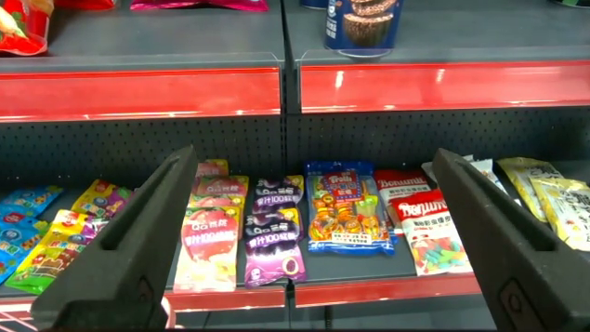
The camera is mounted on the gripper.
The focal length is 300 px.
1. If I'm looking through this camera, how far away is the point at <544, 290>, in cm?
Approximately 6.9 cm.
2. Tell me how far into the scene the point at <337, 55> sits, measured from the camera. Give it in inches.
Approximately 10.2 in.
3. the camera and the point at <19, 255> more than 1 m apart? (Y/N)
N.
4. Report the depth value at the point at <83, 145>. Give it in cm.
Approximately 65.2 cm.
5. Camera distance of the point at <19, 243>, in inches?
Approximately 23.9 in.
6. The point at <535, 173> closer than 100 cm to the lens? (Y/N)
Y.
